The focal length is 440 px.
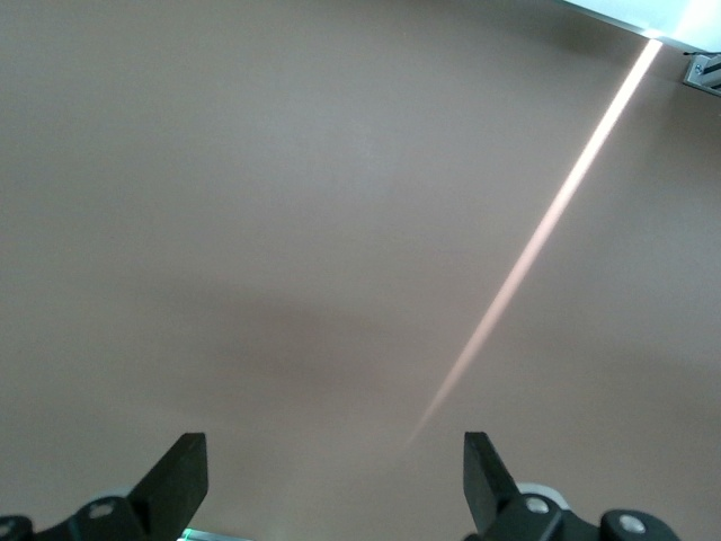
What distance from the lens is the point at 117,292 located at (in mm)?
630

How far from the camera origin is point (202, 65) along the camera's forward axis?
1.936 ft

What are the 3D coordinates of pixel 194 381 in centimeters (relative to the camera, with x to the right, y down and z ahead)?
(-25.8, 16.1, 66.1)

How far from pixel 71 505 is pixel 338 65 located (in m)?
0.779

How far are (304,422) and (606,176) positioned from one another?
60.1 cm

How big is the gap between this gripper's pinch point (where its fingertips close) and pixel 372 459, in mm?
591

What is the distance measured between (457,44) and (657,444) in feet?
2.404

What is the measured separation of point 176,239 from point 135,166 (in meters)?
0.114

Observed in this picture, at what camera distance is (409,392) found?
69.2cm

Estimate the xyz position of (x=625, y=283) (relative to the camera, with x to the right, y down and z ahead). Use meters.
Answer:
(0.418, 0.013, 0.692)

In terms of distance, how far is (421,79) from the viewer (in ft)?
2.022

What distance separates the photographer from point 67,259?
61.7 centimetres

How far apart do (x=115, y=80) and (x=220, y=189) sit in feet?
0.644

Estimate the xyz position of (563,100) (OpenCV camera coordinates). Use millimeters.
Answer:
(294, -256, 637)

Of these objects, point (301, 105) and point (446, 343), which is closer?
point (301, 105)

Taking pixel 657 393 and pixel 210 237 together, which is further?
pixel 657 393

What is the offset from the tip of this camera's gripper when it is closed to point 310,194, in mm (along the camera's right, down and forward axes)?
(-67, -179, 466)

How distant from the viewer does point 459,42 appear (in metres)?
0.612

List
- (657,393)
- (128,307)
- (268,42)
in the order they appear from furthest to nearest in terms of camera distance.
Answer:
(657,393)
(128,307)
(268,42)

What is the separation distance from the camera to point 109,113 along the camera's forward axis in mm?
591

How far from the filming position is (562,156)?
2.134 feet

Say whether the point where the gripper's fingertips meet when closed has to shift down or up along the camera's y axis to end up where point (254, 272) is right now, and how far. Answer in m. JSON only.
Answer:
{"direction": "up", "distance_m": 0.067}

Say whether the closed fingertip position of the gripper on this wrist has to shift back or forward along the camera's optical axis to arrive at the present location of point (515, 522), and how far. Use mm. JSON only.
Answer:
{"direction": "back", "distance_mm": 66}

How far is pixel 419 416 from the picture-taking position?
2.296 feet

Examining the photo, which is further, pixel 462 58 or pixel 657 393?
pixel 657 393

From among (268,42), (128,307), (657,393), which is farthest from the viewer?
(657,393)

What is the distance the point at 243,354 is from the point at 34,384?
0.311 metres
